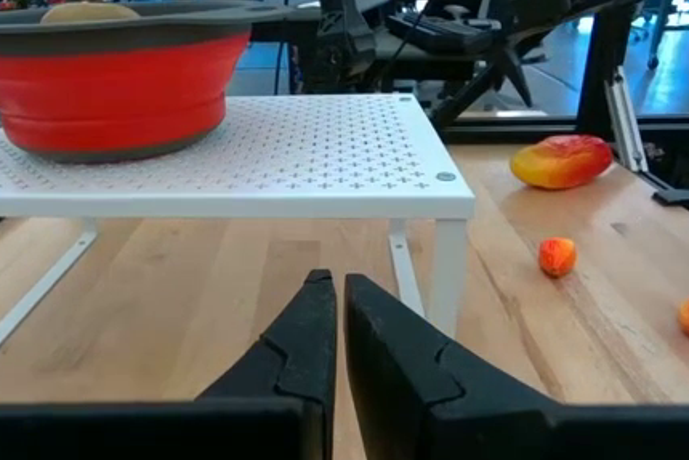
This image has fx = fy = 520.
Q1. How long is the larger red-orange oblong fruit @ [560, 164] in reality (cm)?
A1. 11.1

